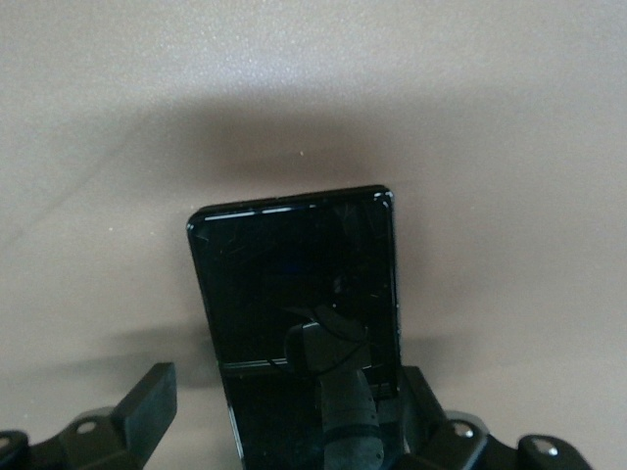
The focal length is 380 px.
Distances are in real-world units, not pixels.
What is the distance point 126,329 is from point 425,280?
11.9cm

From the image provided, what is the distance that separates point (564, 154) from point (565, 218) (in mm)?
25

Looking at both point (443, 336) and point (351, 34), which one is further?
point (443, 336)

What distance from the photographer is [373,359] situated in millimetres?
146

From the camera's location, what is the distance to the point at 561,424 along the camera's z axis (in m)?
0.177

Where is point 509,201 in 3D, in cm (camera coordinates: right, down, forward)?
(7.2, -1.3, 14.0)

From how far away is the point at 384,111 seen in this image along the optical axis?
0.128 m

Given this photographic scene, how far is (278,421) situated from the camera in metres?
0.153

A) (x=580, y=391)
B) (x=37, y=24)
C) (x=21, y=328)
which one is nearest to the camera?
(x=37, y=24)

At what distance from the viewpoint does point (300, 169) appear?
5.22 inches

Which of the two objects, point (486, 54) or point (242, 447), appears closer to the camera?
point (486, 54)

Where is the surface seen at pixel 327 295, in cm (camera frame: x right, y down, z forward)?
(0.4, 2.1, 13.7)

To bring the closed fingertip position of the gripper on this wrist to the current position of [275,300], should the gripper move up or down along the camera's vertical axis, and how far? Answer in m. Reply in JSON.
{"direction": "up", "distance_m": 0.037}

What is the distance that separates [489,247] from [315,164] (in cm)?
7.4

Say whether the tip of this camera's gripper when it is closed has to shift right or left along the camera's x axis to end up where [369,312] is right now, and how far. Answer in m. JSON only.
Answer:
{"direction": "right", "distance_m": 0.031}

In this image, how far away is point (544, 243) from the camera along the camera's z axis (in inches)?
5.78

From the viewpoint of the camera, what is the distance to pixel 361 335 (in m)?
0.143

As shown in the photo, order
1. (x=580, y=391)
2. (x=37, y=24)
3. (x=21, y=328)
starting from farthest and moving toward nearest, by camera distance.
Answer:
1. (x=580, y=391)
2. (x=21, y=328)
3. (x=37, y=24)

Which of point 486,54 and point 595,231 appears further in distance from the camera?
point 595,231

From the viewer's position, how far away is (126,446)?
0.111 metres

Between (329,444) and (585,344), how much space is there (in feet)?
0.387

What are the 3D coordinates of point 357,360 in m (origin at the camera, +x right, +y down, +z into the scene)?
(0.016, 0.048, 0.146)

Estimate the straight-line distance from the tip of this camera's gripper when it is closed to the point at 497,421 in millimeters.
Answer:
99

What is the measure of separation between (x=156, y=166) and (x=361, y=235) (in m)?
0.074

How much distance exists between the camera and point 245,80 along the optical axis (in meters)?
0.122

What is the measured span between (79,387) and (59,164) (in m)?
0.093

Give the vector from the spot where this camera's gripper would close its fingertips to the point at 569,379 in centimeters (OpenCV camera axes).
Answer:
(12.5, 0.5, 0.5)
